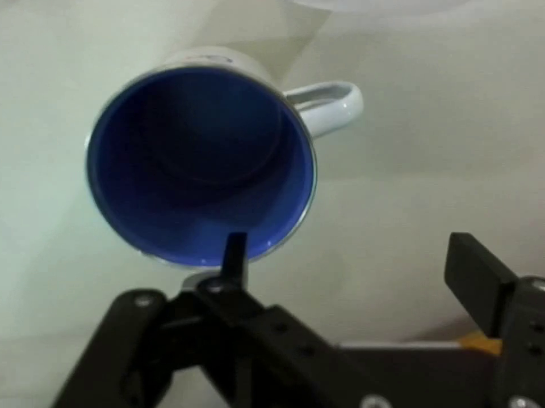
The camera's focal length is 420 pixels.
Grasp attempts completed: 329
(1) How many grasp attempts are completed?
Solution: 329 grasp attempts
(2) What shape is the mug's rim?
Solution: The mug's rim is round.
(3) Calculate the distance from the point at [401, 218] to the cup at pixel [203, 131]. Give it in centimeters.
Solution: That's roughly 15.1 cm.
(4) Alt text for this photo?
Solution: A mug on a pale surface, seen from above beside a black robotic gripper.
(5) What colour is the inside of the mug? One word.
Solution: Blue
